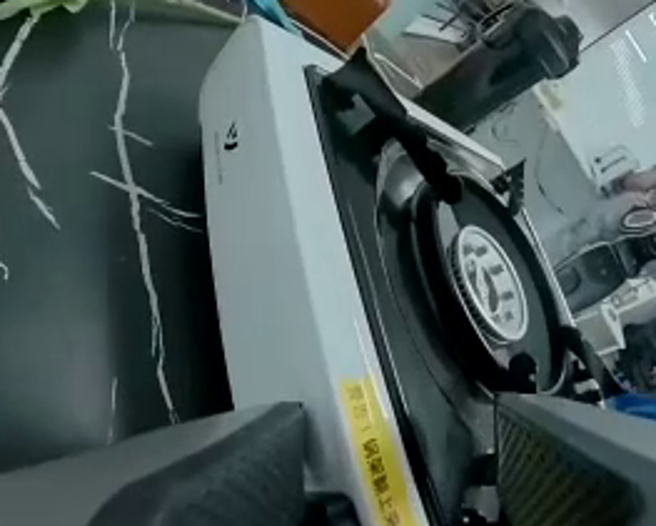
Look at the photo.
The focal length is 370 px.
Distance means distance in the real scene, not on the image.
Calculate the distance from the spot at (268, 215) to the spot at (467, 487). Roughly is fine.
Answer:
0.12 m
What's the camera depth reading for the spot at (125, 76)? Roughly is fine.
Answer:
0.19 m
Give me the range from the camera to the spot at (140, 66). Roughly is fine.
Answer:
0.20 m
Depth estimate for the spot at (145, 270), please. Roughly is fine.
Answer:
0.17 m
distance camera the spot at (268, 215)
Roughly is fine.
Answer:
0.12 m
